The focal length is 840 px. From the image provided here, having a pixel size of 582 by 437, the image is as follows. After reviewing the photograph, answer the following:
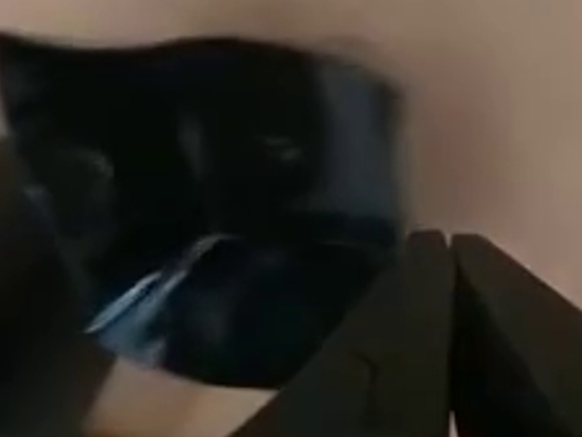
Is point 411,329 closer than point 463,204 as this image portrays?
Yes

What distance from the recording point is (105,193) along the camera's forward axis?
7.84 inches

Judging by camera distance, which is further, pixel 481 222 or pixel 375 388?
pixel 481 222

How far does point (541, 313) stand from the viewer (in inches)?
3.22

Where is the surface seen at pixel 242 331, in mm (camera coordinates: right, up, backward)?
(-11, -26, -204)

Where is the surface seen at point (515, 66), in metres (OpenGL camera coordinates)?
(0.045, 0.030, -0.165)

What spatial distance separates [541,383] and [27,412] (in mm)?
157

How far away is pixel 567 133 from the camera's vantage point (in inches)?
6.63

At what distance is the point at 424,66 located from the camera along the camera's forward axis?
0.17m

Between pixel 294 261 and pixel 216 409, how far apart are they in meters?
0.10

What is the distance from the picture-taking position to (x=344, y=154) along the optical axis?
0.18 m

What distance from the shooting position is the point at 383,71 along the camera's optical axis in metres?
0.18

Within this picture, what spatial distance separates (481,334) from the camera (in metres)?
0.08

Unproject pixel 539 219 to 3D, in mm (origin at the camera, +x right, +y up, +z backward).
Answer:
(55, 0, -185)

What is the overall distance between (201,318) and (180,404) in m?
0.09

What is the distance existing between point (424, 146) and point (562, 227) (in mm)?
35

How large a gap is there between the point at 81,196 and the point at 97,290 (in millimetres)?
26

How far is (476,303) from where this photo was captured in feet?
0.28

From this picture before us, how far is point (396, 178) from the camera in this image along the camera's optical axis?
181 millimetres

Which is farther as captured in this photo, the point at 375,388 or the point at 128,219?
the point at 128,219

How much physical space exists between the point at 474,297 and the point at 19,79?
0.435 feet
